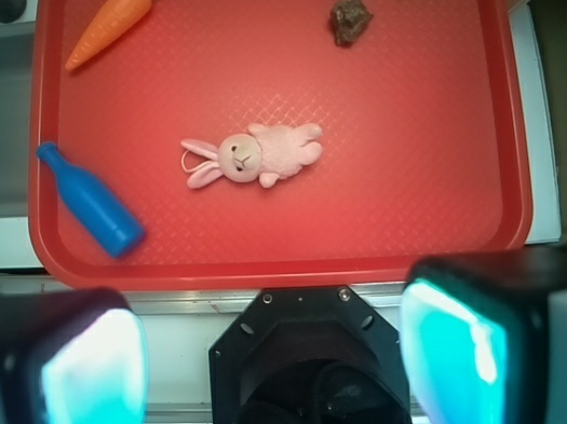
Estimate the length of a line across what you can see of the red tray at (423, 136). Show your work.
Physical span ≈ 41.8 cm
Edge pixels: (30, 118), (519, 101)
Span in the image = √((519 − 30)² + (118 − 101)²) = 489 px
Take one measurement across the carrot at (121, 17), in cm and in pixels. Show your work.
Physical span ≈ 2.8 cm
Edge pixels: (106, 2), (131, 27)
Span in the image = √((131 − 106)² + (27 − 2)²) = 35 px
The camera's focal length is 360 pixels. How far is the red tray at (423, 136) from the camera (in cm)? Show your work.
Distance from the camera = focal length × physical span / span in the image = 360 × 41.8 / 489 = 30.8 cm
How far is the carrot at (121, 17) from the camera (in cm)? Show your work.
Distance from the camera = focal length × physical span / span in the image = 360 × 2.8 / 35 = 28.8 cm
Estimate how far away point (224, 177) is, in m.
0.299
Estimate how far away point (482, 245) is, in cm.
29.9
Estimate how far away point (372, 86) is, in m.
0.309
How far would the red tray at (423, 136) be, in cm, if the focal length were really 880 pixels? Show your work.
Distance from the camera = focal length × physical span / span in the image = 880 × 41.8 / 489 = 75.2 cm
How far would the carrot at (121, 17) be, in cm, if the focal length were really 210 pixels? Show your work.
Distance from the camera = focal length × physical span / span in the image = 210 × 2.8 / 35 = 16.8 cm
